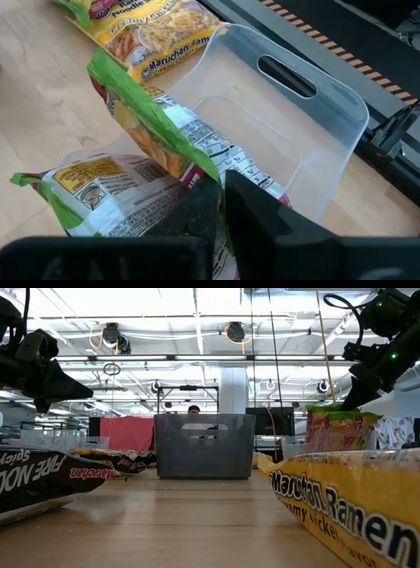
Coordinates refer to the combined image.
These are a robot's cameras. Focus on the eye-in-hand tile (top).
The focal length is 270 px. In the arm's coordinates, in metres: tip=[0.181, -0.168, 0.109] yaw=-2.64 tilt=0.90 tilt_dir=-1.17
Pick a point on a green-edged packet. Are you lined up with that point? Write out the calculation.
Green-edged packet: at (150, 120)
Going straight down, the gripper lands at: (186, 238)
Offset right in the image ≈ -0.029 m
Offset up in the image ≈ 0.025 m
Image right, in the arm's axes = (cos(yaw), sin(yaw)) = (cos(-2.64), sin(-2.64)) = (-0.877, -0.481)
Image up, in the arm's axes = (-sin(yaw), cos(yaw)) = (0.481, -0.877)
Move = offset right * image right + offset up * image up = -0.029 * (-0.877, -0.481) + 0.025 * (0.481, -0.877) = (0.037, -0.008) m
New position = tip + move = (0.181, -0.168) + (0.037, -0.008) = (0.218, -0.176) m
Length of the move = sqrt(0.037^2 + (-0.008)^2) = 0.038 m
Lined up (within 0.02 m)? 0.038 >= 0.02, so no
